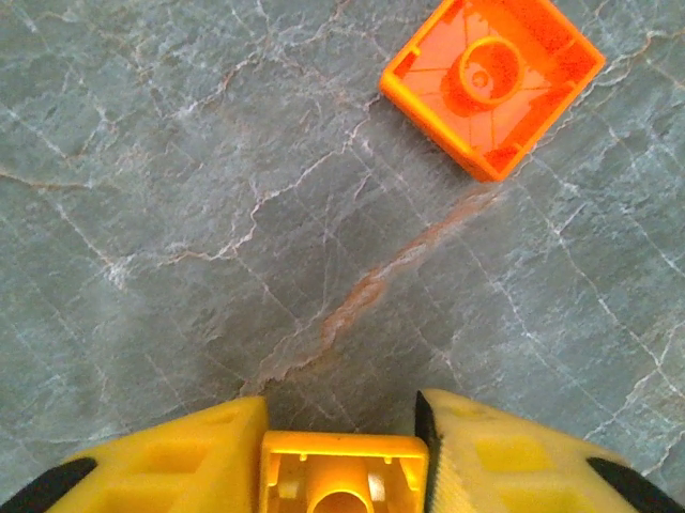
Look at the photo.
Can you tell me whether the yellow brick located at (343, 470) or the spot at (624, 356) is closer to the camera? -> The yellow brick located at (343, 470), it seems.
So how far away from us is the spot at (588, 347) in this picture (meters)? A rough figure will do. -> 0.10 m from the camera.
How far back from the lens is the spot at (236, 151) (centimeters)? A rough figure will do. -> The spot at (236, 151) sits about 9 cm away.
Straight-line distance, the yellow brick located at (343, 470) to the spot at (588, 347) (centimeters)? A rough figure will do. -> It's about 7 cm.
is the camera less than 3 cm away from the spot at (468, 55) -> No.
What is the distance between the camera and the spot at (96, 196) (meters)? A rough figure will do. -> Roughly 0.09 m.
